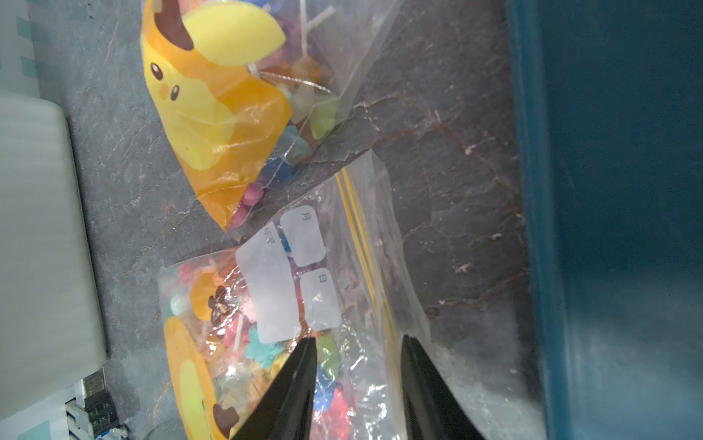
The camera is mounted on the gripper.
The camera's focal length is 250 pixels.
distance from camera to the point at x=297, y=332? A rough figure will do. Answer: roughly 6 inches
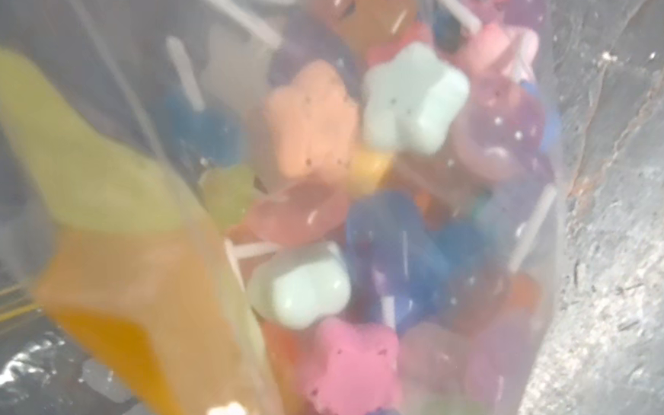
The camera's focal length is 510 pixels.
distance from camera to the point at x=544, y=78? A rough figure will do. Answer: roughly 6 inches
